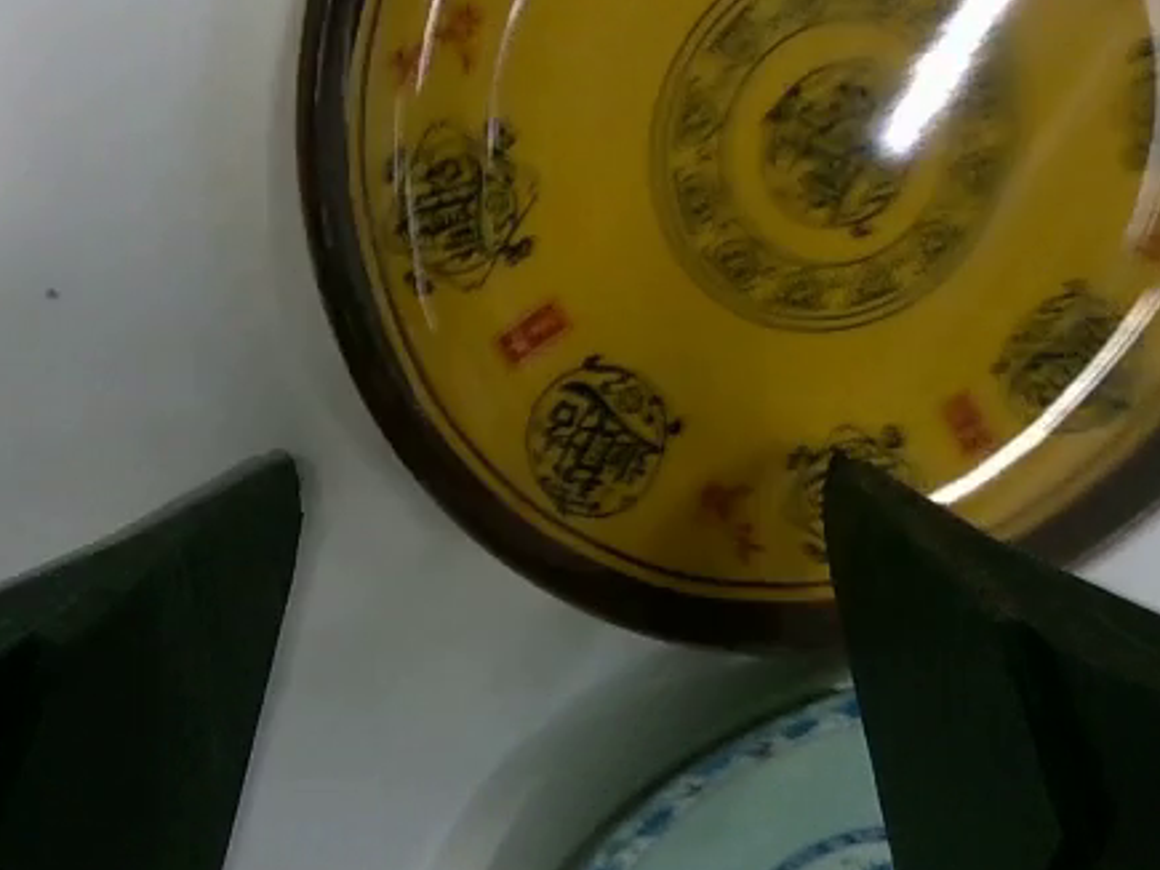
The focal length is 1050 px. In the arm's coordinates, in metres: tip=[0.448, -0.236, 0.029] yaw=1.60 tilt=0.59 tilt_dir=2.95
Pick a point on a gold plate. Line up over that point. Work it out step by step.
Gold plate: pixel (889, 86)
Where the gripper would land: (552, 465)
Offset right in the picture ≈ 0.050 m
Offset up in the picture ≈ 0.054 m
Picture right, in the arm's axes = (cos(yaw), sin(yaw)) = (cos(1.60), sin(1.60)) = (-0.029, 1.000)
Picture up, in the arm's axes = (-sin(yaw), cos(yaw)) = (-1.000, -0.029)
Move = offset right × picture right + offset up × picture up = 0.050 × (-0.029, 1.000) + 0.054 × (-1.000, -0.029) = (-0.055, 0.048) m
Goal = tip + move = (0.448, -0.236) + (-0.055, 0.048) = (0.393, -0.188) m
Length of the move = √((-0.055)² + 0.048²) = 0.073 m
Lined up before moving (within 0.02 m)? 0.073 ≥ 0.02, so no
